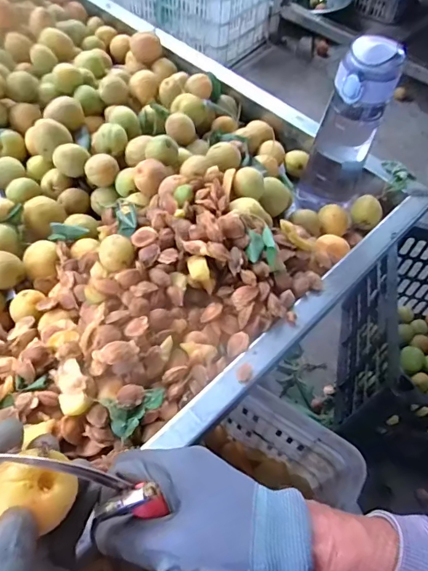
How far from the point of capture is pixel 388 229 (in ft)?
1.60

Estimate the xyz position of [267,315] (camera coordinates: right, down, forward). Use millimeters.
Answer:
(50, 28, 407)

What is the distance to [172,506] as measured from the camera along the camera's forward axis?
250mm

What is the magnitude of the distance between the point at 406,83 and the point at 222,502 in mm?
1812

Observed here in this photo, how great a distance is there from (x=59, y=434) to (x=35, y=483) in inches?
4.29

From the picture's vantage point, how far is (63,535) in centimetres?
26.6

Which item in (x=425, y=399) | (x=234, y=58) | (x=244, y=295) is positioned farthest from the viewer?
(x=234, y=58)

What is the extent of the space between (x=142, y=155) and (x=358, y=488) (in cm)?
46.4

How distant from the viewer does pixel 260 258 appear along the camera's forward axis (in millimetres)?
418

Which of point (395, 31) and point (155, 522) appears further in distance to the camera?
point (395, 31)

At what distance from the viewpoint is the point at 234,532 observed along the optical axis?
0.23 meters

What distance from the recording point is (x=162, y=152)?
494mm

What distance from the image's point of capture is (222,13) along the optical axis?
55.44 inches

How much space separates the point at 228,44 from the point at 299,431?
4.691ft

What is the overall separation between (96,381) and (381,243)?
0.33m

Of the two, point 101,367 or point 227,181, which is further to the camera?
point 227,181

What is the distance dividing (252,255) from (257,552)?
0.833 ft

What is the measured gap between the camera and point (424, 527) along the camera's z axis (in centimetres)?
26.0

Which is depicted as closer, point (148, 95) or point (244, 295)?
point (244, 295)

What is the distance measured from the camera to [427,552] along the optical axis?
0.25 meters

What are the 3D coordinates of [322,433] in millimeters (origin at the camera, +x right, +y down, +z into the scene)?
(136, 185, 544)

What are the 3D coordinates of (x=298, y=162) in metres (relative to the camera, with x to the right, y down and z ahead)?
(0.114, -0.164, 0.582)

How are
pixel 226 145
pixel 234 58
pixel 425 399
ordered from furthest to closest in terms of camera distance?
1. pixel 234 58
2. pixel 425 399
3. pixel 226 145
